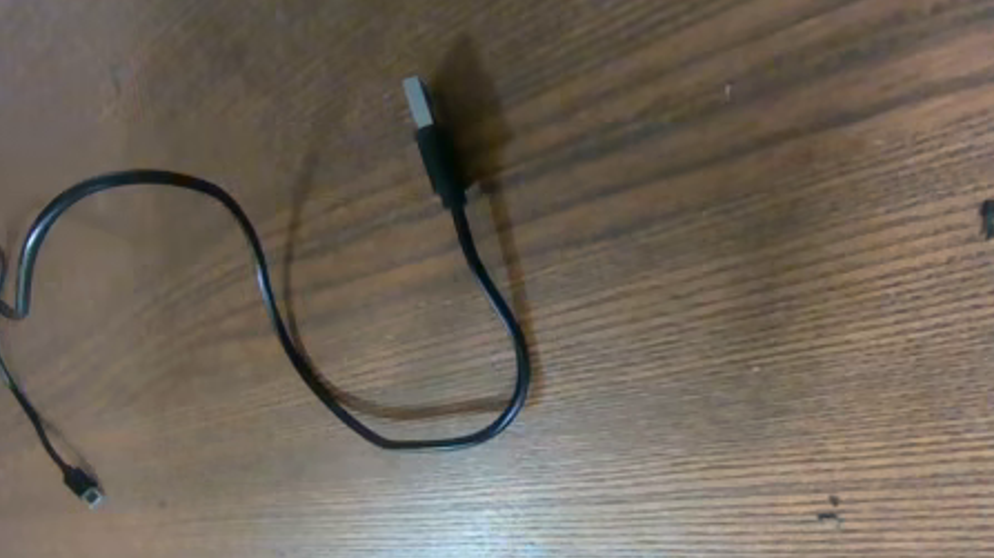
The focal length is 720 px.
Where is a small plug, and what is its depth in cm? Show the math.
Position in the image: (434, 143)
Edges: (413, 79), (456, 208)
Apparent size = √((456 − 413)² + (208 − 79)²) = 136 px
Actual size ≈ 3.6 cm
Distance = focal length × actual size ÷ apparent size = 720 × 3.6 ÷ 136 = 19.1 cm
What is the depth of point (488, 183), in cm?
19.0
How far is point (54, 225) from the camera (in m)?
0.34
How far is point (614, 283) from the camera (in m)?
0.18
